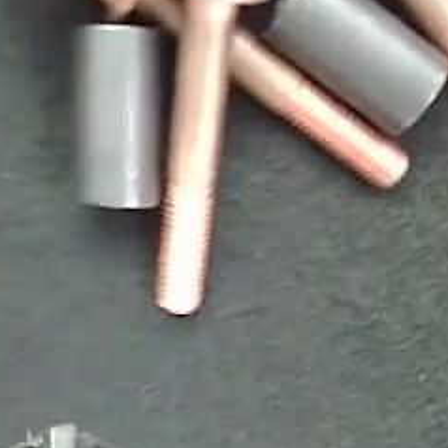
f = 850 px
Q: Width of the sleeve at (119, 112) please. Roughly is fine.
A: Roughly 2 centimeters.
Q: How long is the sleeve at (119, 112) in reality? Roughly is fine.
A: I'd put the sleeve at (119, 112) at 3 centimeters.
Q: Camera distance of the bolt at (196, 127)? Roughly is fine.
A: Somewhere near 17 centimeters.
